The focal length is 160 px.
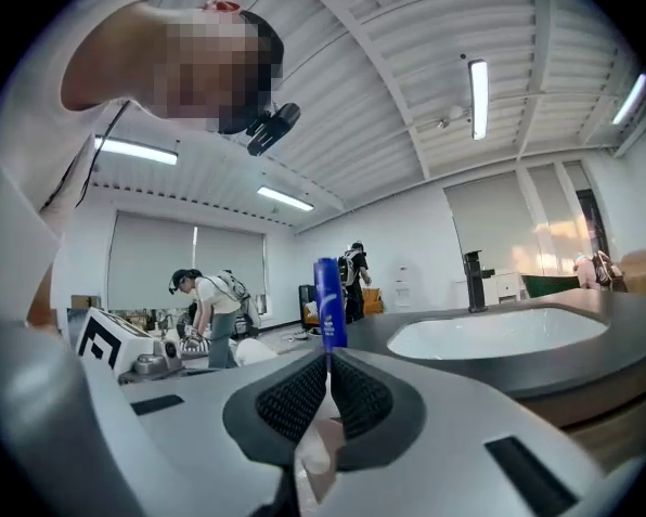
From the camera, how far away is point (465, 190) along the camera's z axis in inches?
94.90

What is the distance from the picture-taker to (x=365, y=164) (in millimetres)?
2654

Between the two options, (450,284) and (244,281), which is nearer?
(450,284)

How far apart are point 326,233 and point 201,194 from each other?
10.367 ft

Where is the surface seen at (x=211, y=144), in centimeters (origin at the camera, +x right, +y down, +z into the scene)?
(-146.3, -150.1, 167.3)

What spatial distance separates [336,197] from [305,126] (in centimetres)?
194.5

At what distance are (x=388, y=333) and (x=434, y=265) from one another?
304.3cm

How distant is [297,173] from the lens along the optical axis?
277.6cm

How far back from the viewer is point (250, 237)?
14.024ft

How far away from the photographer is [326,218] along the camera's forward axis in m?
4.288

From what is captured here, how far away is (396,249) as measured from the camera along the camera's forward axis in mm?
3259

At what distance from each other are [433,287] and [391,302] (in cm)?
90.6

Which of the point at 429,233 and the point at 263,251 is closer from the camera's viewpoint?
the point at 429,233

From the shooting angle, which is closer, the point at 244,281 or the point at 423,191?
the point at 423,191

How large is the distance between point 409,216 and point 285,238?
342.4cm

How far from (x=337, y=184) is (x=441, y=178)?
7.155ft

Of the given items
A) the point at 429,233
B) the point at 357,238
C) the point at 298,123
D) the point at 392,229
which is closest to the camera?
the point at 298,123

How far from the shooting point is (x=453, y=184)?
2.553m

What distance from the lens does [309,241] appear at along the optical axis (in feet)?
15.832

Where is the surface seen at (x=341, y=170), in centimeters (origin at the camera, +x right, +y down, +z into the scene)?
(34.1, -162.5, 280.5)

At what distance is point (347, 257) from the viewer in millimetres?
2200

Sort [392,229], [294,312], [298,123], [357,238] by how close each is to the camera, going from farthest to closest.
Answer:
1. [294,312]
2. [357,238]
3. [392,229]
4. [298,123]

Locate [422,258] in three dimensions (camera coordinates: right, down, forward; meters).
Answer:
(1.948, -0.010, 2.903)
